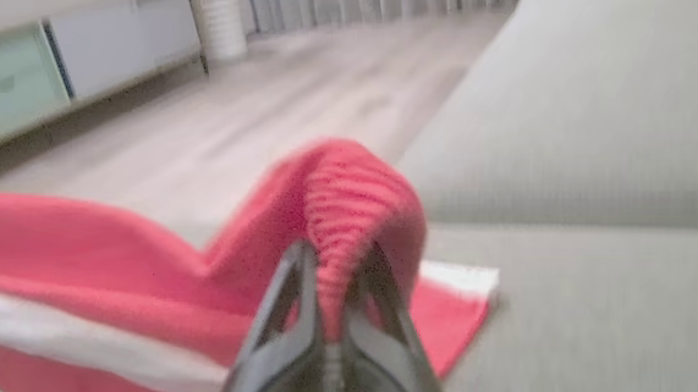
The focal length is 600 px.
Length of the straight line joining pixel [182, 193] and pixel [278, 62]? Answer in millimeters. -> Approx. 1654 mm
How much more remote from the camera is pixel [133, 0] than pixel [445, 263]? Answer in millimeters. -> Approx. 2276 mm
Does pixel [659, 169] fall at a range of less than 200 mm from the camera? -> Nope
